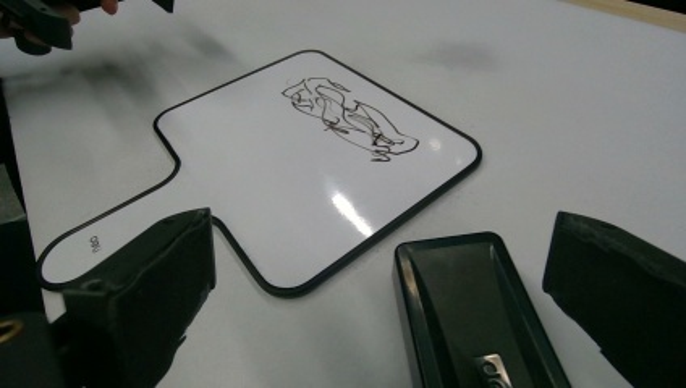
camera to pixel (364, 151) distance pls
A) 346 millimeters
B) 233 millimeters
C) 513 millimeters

B

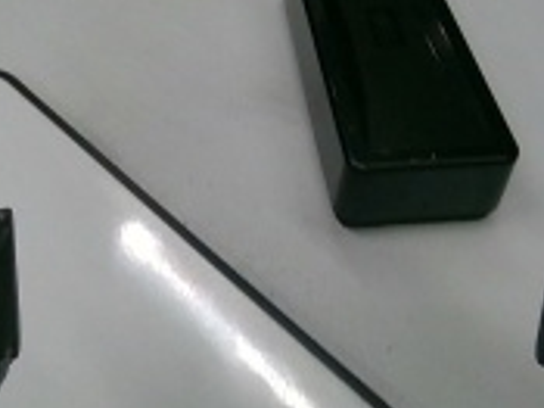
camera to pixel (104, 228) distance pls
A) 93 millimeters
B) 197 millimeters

B

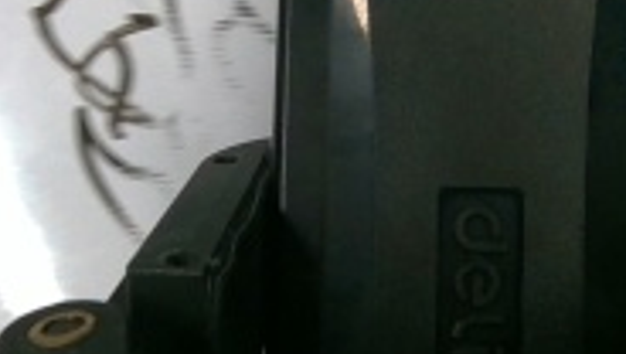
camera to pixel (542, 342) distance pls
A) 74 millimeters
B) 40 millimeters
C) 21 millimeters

A

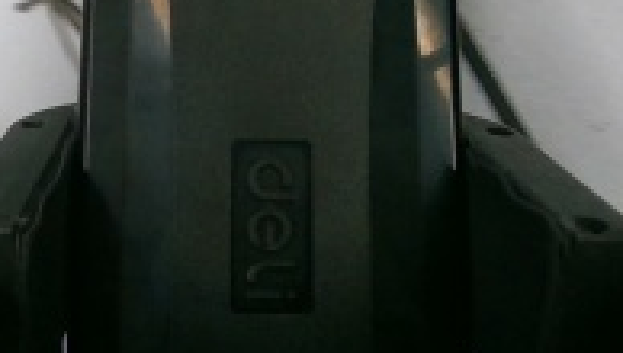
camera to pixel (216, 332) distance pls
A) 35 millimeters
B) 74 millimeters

B

